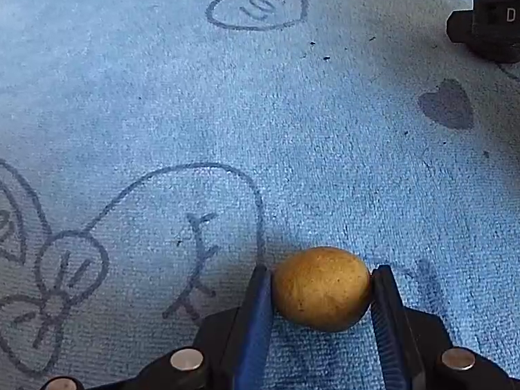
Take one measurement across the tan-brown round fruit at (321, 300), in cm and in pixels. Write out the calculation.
Real size ≈ 2.3 cm
Edge pixels: (321, 247), (321, 330)
Apparent size = 330 - 247 = 83 px
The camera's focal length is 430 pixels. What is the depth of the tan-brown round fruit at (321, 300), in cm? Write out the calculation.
Depth = focal length * real size / apparent size = 430 * 2.3 / 83 = 11.9 cm
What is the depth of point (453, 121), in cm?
20.0
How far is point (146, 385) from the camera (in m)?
0.067
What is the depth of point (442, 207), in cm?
16.4
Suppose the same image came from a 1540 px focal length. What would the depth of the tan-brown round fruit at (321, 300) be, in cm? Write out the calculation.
Depth = focal length * real size / apparent size = 1540 * 2.3 / 83 = 42.7 cm
